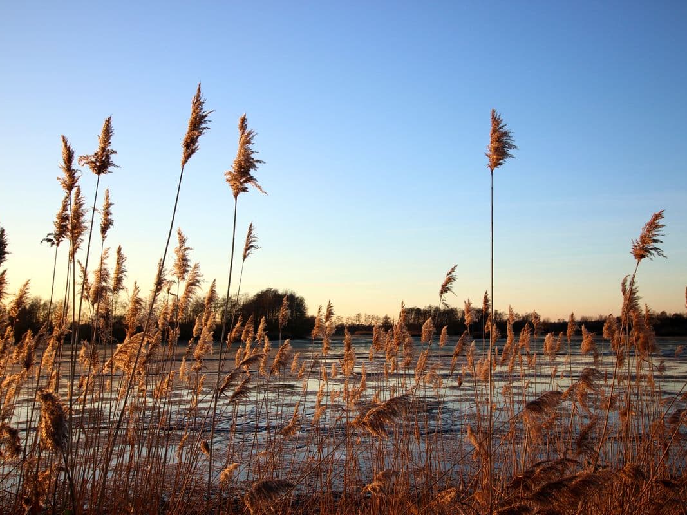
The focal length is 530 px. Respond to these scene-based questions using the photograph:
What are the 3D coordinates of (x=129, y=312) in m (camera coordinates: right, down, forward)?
(-2.38, 0.62, 5.90)

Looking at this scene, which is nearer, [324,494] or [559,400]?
[559,400]

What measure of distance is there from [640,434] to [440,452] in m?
2.85

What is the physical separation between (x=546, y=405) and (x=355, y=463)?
2.51m

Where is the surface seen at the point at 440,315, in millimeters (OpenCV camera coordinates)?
(1322, 786, 7139)

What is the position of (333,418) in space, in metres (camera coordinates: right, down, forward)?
(-0.18, 2.90, 9.52)

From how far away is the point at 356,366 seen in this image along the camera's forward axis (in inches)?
692

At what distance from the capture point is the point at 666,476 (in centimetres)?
512

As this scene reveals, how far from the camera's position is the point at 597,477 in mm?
2915

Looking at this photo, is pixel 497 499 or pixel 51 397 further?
pixel 497 499

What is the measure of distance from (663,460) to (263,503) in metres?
3.65

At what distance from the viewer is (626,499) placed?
4134mm

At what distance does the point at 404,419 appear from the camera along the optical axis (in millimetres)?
5495

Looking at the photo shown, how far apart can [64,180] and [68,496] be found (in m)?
2.57

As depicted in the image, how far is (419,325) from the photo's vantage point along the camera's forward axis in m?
22.3

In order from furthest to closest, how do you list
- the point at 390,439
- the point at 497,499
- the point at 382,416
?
the point at 390,439 > the point at 497,499 > the point at 382,416

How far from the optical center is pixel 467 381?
1491cm

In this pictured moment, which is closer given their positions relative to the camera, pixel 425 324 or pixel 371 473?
pixel 371 473

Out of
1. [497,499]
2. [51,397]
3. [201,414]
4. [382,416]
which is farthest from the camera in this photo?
[201,414]

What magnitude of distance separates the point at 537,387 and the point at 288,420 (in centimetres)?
658

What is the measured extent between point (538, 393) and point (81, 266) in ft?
29.0

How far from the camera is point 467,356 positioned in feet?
27.6

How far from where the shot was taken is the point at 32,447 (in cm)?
462
